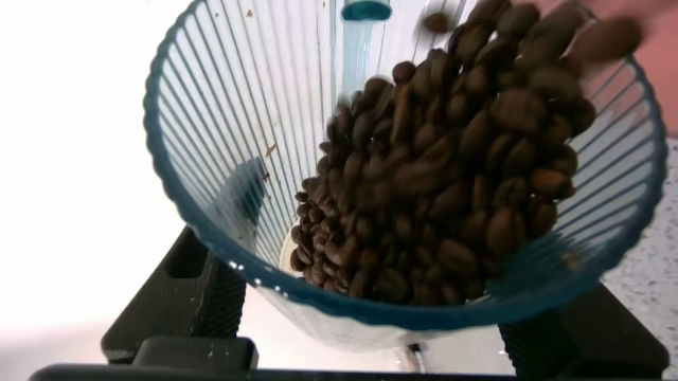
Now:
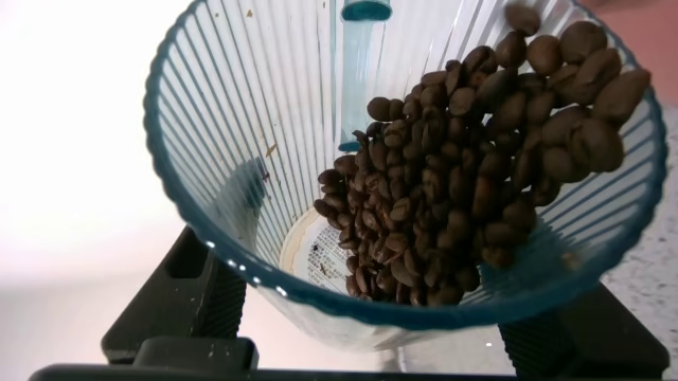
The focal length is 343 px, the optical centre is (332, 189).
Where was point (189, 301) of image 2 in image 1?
on the gripper
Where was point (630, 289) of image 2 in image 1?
[624, 288]
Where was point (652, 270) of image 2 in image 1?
[639, 268]
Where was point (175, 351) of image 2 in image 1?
on the gripper
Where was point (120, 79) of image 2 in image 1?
[98, 130]
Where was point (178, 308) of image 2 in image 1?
on the gripper
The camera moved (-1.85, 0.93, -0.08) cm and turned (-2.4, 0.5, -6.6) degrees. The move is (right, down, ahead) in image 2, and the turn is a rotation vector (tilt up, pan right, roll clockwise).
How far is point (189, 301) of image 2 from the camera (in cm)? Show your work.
In image 1: it moves with the camera, so can't triangulate
Depth ≈ 7.3 cm
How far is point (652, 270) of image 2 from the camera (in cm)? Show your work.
In image 1: (639, 268)
Lens distortion: small
Corrected for the turn = (639, 268) rotated by (2.4, -0.5, 6.6) degrees = (620, 286)
Parallax in x = 620 − 652 = -32 px
Pixels from centre = 620 − 332 = 288 px
Depth = (focal length × move right − pixels from centre × move ahead) ÷ parallax = (343 × (-1.85) − 288 × (-0.08)) ÷ (-32) = (-634.55 − (-23.04)) ÷ (-32) = -611.51 ÷ (-32) = 19.1 cm
